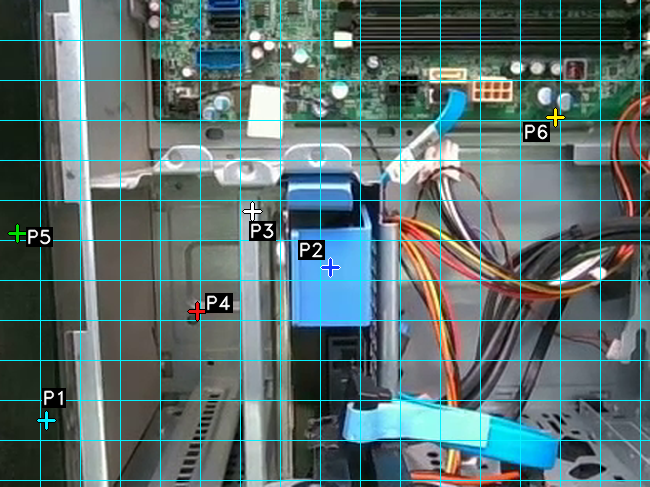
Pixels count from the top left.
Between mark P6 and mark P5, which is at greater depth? Mark P6 is more distant.
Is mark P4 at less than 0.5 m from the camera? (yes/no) Yes
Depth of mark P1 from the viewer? 0.152 m or so.
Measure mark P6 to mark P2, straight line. Best guess: 0.191 m.
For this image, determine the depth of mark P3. Depth: 0.165 m.
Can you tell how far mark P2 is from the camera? Its depth is about 0.166 m.
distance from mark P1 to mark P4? About 0.177 m apart.
